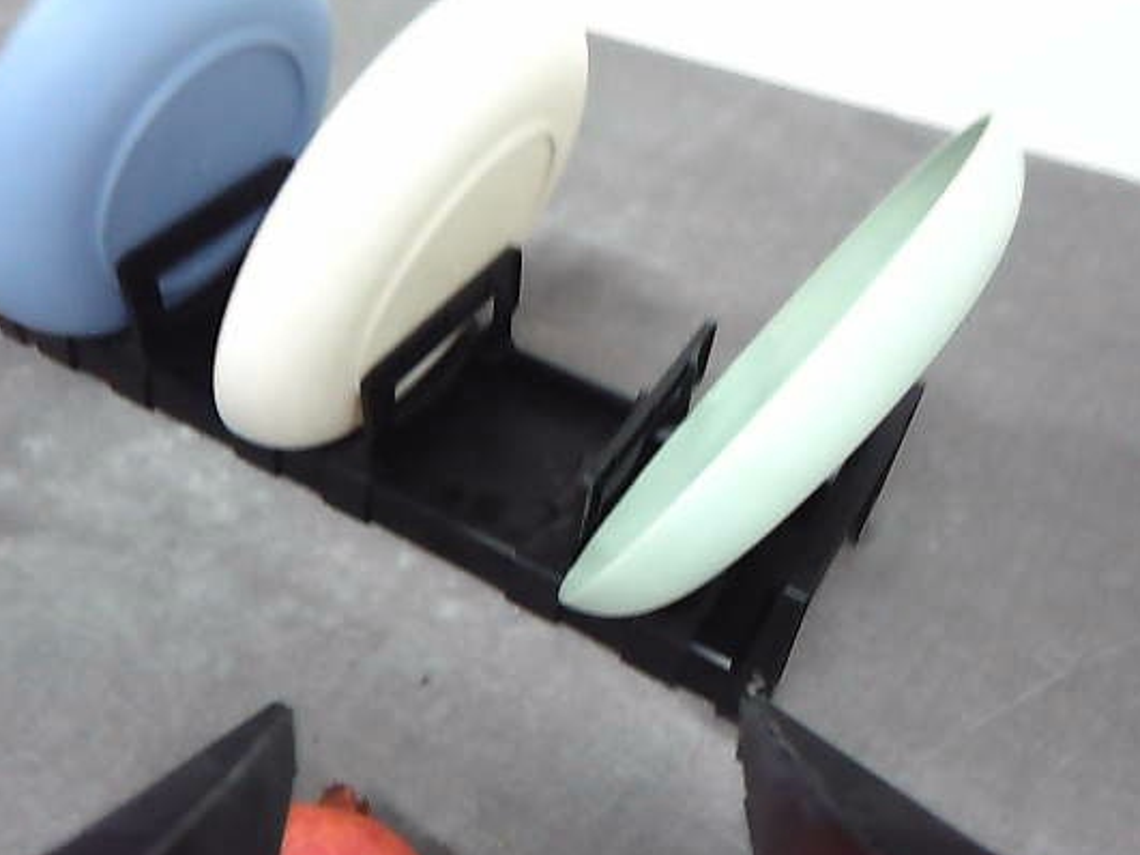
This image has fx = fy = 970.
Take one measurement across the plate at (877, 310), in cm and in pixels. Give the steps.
Real size ≈ 16.7 cm
Edges: (604, 616), (1019, 155)
Size in the image = √((1019 − 604)² + (616 − 155)²) = 620 px
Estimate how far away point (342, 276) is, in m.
0.295
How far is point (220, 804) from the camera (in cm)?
9.7
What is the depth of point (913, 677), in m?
0.363
